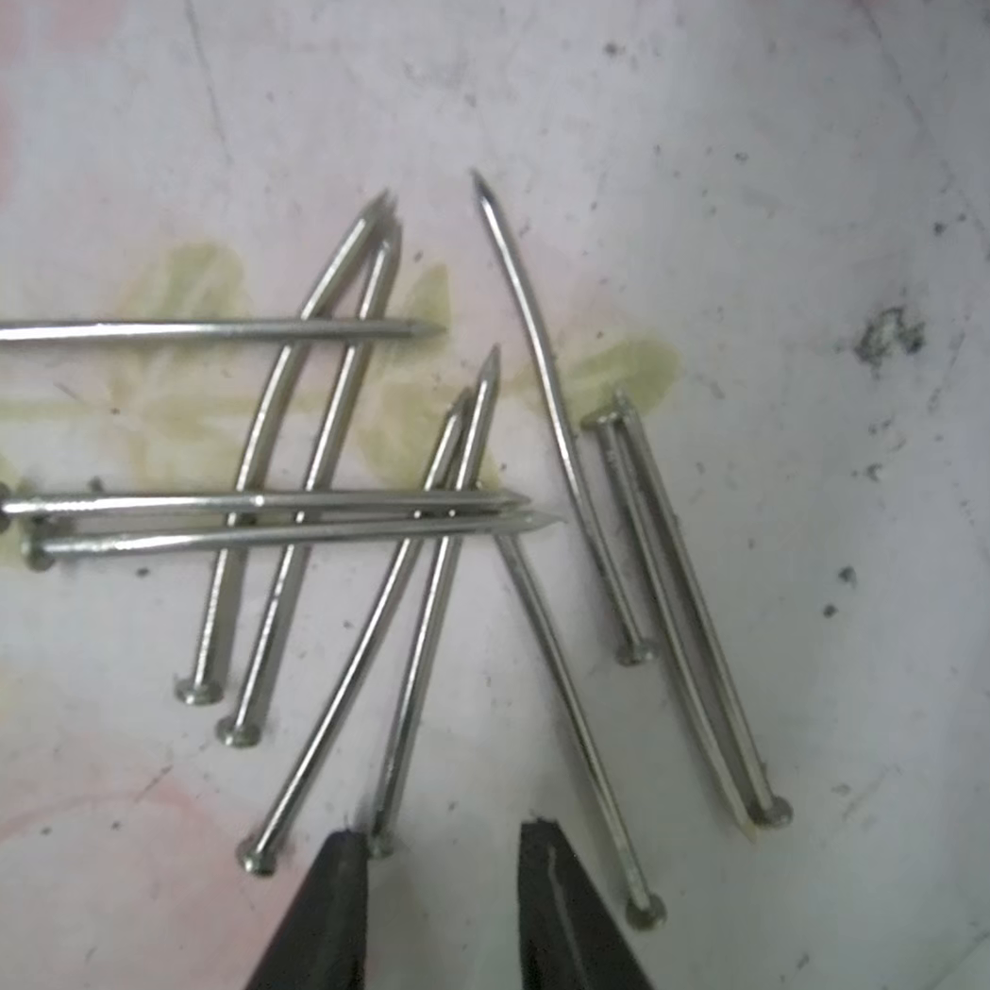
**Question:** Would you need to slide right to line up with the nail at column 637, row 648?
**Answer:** yep

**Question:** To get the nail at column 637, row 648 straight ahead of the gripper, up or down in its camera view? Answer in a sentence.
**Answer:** Shift up.

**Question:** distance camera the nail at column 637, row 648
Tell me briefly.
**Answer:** 10.4 cm, roughly.

